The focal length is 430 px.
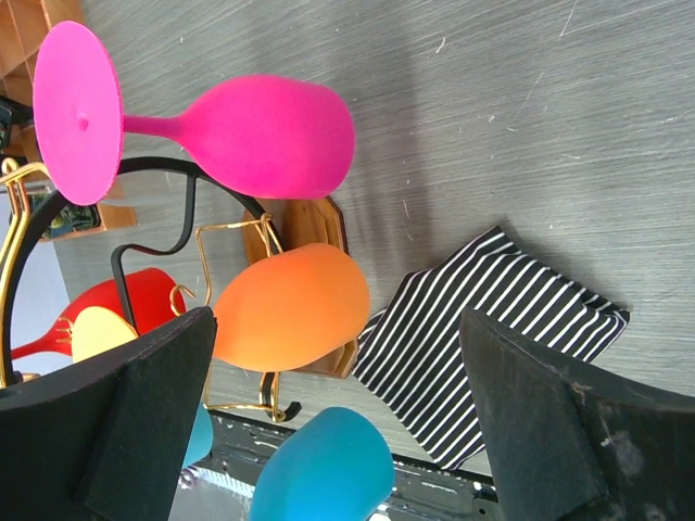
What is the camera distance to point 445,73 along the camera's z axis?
1.129 feet

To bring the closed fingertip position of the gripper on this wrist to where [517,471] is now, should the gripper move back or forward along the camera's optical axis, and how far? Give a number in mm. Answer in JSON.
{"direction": "back", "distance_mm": 48}

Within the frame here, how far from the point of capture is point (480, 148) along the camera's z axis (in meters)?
0.344

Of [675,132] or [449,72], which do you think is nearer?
[675,132]

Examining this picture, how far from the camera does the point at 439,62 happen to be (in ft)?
1.131

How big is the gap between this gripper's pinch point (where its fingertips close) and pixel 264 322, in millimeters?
115

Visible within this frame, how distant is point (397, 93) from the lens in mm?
370

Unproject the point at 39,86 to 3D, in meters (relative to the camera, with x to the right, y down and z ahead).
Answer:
(-0.140, -0.083, 0.196)

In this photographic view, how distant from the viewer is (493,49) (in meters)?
0.321

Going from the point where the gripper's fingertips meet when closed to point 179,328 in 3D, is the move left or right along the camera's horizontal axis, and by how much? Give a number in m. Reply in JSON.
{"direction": "left", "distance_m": 0.044}

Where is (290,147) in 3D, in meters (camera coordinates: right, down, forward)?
(-0.031, -0.072, 0.259)

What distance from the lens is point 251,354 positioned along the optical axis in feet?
0.828

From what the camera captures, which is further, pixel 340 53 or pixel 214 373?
pixel 214 373

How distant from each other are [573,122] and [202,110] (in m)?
0.255

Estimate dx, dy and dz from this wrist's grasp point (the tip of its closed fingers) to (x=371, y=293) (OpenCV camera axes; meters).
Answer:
(0.033, 0.011, 0.285)

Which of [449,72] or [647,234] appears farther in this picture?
[449,72]

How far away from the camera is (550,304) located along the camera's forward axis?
30.5cm

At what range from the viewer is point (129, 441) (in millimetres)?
91

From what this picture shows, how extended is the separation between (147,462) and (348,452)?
0.751 ft

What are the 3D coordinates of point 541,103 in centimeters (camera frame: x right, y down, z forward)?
(14.8, -12.0, 31.3)

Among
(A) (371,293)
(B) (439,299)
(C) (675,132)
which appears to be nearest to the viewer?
(C) (675,132)

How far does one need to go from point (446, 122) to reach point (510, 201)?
0.084 metres

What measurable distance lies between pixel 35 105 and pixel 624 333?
0.400 meters

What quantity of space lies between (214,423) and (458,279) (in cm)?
47.8

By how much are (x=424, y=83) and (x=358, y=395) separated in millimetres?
325

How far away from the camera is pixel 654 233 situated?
294 mm

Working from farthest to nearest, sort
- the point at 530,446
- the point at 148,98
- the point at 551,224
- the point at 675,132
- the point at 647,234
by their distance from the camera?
1. the point at 148,98
2. the point at 551,224
3. the point at 647,234
4. the point at 675,132
5. the point at 530,446
